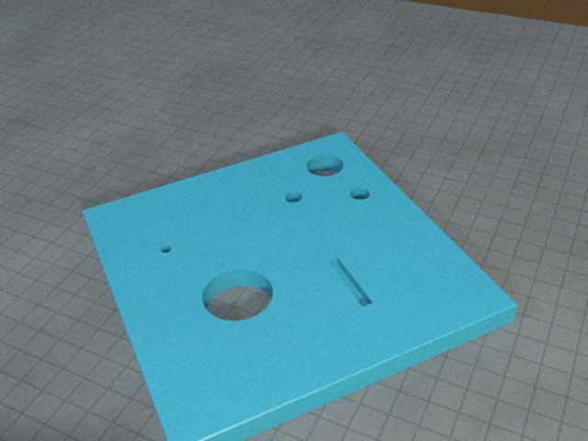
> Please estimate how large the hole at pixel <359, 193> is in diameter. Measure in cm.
1.0 centimeters
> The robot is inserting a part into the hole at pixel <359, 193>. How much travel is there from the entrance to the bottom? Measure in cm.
0.7 centimeters
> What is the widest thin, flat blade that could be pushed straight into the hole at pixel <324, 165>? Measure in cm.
1.9 centimeters
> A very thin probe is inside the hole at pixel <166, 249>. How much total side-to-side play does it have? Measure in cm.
0.5 centimeters
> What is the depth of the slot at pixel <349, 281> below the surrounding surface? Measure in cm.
0.4 centimeters
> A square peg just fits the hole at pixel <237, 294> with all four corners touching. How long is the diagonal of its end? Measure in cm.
3.0 centimeters
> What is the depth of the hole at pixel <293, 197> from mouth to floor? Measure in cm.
0.6 centimeters
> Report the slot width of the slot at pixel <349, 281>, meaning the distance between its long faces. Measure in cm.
0.5 centimeters
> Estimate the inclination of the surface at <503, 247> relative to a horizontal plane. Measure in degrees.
0 deg
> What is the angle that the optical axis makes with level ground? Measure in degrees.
40 deg
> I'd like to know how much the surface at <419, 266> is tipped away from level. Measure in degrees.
0 deg
